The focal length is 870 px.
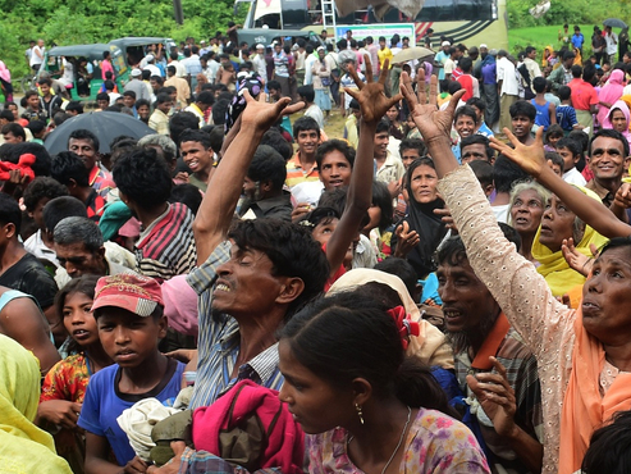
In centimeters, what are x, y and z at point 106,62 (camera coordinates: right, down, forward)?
(-519, -436, 2216)

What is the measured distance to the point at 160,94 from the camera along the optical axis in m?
13.0

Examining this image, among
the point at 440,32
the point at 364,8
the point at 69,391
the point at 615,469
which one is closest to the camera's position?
the point at 615,469

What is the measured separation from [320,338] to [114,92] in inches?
607

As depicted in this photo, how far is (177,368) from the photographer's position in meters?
3.36

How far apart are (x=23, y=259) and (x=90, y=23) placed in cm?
2915

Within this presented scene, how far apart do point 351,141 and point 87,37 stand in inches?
888

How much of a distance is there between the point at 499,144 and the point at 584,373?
87cm

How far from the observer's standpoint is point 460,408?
9.55 ft

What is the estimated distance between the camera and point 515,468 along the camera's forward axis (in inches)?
110

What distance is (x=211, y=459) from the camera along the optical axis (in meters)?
2.17

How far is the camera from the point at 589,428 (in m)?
2.30

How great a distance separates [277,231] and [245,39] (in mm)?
23552

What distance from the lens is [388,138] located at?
811 centimetres

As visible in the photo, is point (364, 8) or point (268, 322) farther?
point (364, 8)

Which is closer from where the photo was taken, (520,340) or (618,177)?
(520,340)

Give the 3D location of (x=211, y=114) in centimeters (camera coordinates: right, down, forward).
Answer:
(-131, -156, 1122)

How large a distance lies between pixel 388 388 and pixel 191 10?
113 feet

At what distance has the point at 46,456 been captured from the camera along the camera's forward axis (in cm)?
271

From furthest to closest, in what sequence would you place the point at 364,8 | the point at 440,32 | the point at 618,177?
the point at 440,32
the point at 618,177
the point at 364,8

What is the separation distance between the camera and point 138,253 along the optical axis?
194 inches

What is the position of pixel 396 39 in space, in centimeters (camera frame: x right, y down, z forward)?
(201, -492, 2165)
